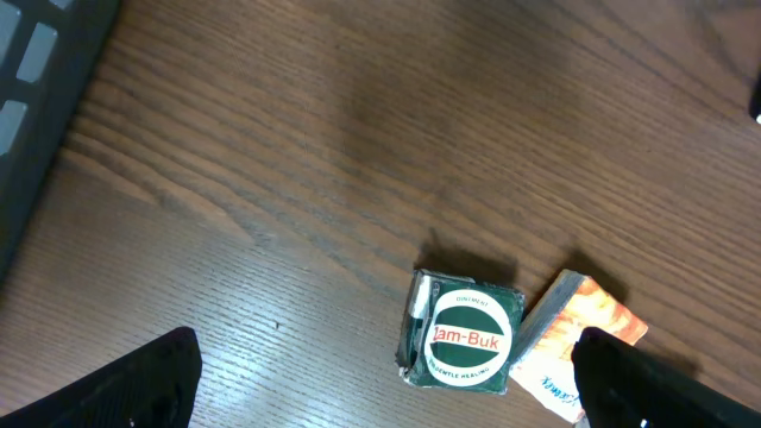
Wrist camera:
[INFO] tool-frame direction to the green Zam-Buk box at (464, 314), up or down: Down
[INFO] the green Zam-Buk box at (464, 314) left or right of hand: Right
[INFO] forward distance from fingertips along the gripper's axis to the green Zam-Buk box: 10cm
